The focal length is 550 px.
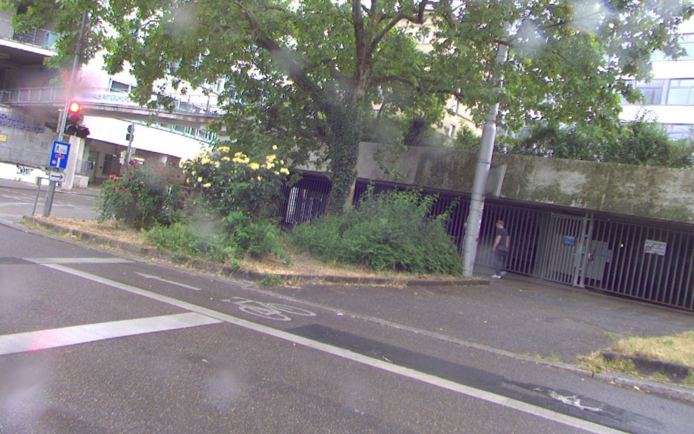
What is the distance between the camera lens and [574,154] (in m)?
18.7

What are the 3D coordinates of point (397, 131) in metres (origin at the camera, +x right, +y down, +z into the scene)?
(1.64, -2.67, 17.84)

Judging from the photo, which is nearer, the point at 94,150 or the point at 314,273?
the point at 314,273

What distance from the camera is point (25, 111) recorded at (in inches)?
1484

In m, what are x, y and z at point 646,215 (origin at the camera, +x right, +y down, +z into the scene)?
(9.05, -0.05, 16.72)

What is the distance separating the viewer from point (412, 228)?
1334cm

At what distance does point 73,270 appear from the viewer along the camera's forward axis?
8.35m

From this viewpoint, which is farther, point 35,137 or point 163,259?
point 35,137

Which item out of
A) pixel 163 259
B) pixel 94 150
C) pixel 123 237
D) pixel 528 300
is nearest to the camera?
pixel 163 259

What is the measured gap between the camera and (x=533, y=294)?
46.9ft

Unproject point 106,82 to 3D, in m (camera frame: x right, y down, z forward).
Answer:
(-17.21, -9.24, 38.87)

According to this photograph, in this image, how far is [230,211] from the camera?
1130 cm

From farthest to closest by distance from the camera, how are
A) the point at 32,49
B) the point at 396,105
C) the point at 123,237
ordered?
the point at 32,49, the point at 396,105, the point at 123,237

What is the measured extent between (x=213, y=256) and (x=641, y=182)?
1348 centimetres

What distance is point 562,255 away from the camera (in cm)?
1931

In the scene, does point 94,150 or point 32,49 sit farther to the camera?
point 94,150

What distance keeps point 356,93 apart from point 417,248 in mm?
5240

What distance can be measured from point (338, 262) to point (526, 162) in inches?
381

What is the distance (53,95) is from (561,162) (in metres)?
30.2

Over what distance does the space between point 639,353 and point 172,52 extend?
10374 millimetres

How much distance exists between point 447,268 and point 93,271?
891 centimetres

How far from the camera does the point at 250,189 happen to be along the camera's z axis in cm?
1115

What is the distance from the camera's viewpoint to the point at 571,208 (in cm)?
1828
